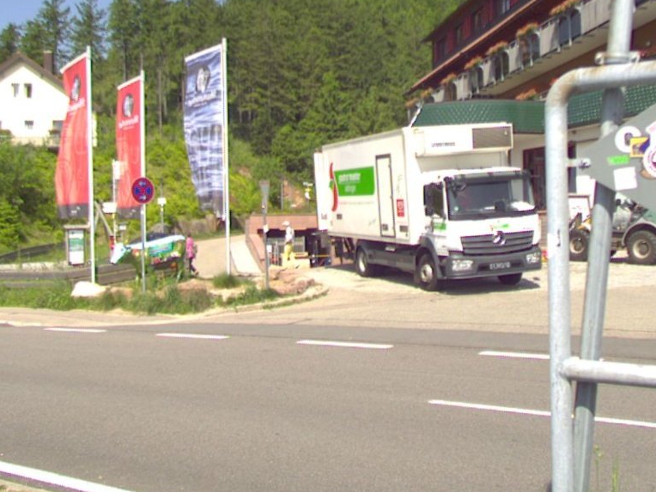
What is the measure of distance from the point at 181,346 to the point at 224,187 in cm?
816

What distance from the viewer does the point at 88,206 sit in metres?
20.9

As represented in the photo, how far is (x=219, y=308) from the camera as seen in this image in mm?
18381

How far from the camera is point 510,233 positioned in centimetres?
1845

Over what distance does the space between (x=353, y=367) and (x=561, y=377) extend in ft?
8.05

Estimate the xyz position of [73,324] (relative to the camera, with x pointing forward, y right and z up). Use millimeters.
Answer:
(18182, -5421, -1624)

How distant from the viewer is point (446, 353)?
11.6 m

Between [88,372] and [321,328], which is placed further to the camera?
[321,328]

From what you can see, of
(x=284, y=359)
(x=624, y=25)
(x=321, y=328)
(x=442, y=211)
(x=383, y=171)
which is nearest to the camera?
(x=624, y=25)

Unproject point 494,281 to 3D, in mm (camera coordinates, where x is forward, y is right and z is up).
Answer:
(18271, 3536, -718)

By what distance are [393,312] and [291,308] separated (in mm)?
2668

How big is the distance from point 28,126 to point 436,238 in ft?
167

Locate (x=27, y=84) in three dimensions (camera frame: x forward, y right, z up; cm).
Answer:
(6259, -2214, 1157)

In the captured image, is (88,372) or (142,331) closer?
(88,372)

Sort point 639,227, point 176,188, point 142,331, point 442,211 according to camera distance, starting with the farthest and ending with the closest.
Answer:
point 176,188
point 639,227
point 442,211
point 142,331

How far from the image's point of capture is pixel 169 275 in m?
22.3

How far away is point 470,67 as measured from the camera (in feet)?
146

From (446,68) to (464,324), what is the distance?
3891 cm

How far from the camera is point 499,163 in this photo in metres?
20.2

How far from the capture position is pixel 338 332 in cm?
1449

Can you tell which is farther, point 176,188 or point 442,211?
point 176,188

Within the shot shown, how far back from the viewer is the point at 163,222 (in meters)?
51.2

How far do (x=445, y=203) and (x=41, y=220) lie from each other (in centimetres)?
3296
